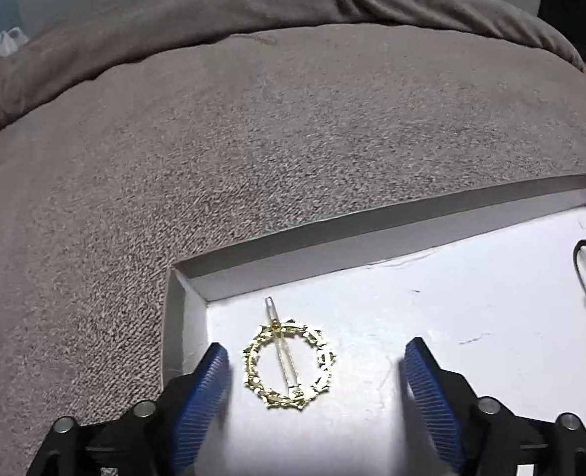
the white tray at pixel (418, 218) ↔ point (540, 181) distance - 9 centimetres
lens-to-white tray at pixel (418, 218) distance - 14 centimetres
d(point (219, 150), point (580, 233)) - 27 centimetres
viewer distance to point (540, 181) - 13 centimetres
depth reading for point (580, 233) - 14 centimetres
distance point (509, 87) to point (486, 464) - 43 centimetres
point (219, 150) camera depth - 23 centimetres
